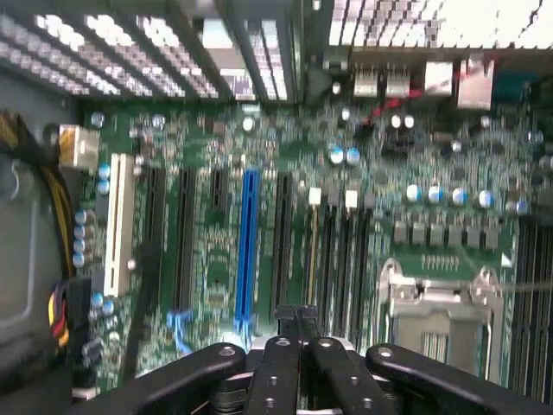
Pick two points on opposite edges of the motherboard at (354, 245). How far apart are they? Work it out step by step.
Physical size ≈ 27.3 cm
Endpoints: (75, 247), (516, 245)
Size in pixels = √((516 − 75)² + (247 − 245)²) = 441 px
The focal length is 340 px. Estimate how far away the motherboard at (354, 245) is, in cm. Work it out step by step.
Distance = focal length × physical size ÷ size in pixels = 340 × 27.3 ÷ 441 = 21.0 cm
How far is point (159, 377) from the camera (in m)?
0.09
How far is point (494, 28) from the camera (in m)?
0.15
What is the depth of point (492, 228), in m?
0.20
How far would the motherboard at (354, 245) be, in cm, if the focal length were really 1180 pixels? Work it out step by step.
Distance = focal length × physical size ÷ size in pixels = 1180 × 27.3 ÷ 441 = 73.0 cm
